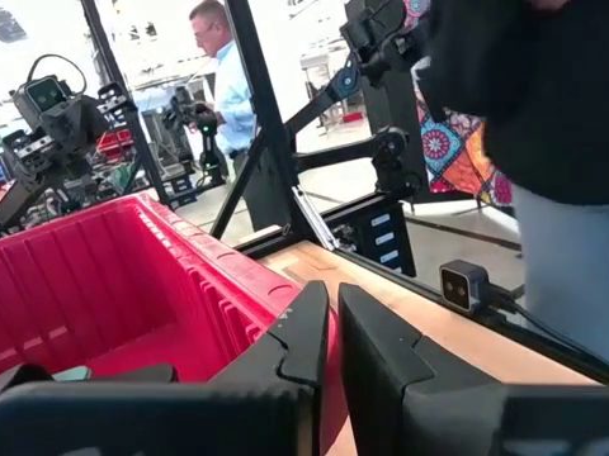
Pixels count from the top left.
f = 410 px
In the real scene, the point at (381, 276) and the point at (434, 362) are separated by 2 ft, point to point.
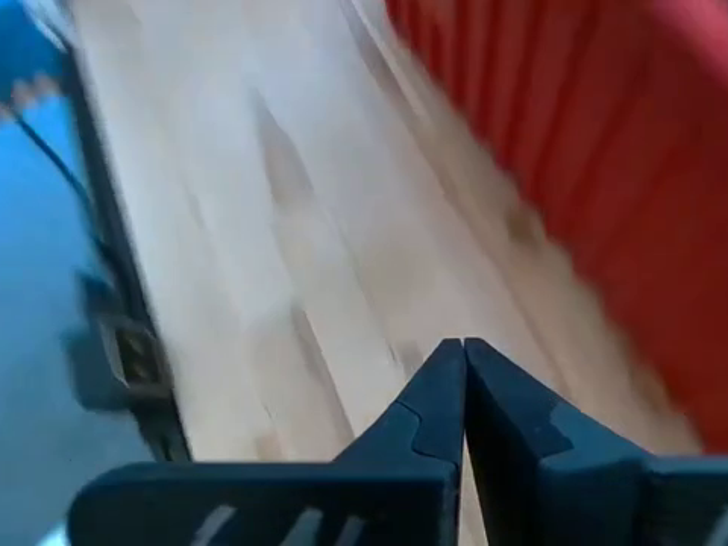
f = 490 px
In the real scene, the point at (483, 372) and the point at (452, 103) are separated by 1 ft, point to point.
